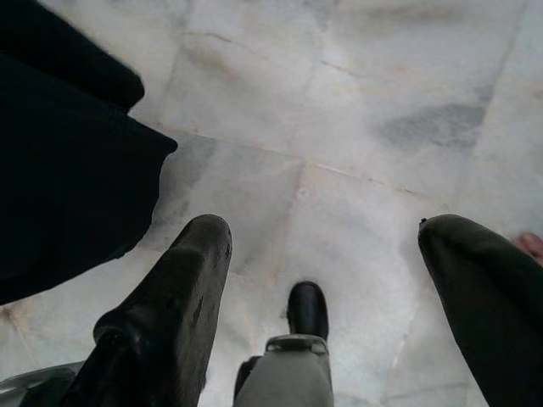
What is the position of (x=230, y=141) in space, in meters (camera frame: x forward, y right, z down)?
(0.681, -0.083, -0.115)

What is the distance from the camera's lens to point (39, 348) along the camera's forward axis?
2.329 feet

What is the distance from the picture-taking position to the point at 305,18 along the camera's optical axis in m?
0.661

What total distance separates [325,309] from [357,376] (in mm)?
138

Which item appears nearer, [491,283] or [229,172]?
[491,283]

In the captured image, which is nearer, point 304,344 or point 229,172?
point 304,344

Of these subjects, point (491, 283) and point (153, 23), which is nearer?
point (491, 283)

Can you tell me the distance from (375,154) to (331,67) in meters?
0.188

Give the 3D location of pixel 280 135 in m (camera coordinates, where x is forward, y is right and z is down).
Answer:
(0.664, 0.017, -0.124)

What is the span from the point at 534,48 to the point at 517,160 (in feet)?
0.660

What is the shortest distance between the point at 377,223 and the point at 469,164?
195 millimetres

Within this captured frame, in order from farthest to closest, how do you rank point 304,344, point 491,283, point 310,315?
1. point 310,315
2. point 304,344
3. point 491,283

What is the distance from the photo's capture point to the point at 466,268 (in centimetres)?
7.7

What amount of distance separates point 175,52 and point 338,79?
0.338 meters

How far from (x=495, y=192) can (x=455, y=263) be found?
63.8cm

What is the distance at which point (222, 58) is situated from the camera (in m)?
0.683

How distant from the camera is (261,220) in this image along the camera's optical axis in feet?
2.171

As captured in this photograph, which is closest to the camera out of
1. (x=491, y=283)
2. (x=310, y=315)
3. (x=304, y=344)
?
(x=491, y=283)

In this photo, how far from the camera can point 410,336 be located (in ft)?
1.995

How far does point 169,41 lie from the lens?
70.4 cm

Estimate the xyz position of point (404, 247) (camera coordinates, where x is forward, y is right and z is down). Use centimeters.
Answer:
(62.2, 24.2, 8.9)

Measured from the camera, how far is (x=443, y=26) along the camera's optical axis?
62.7 cm

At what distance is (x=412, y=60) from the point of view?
2.077 feet
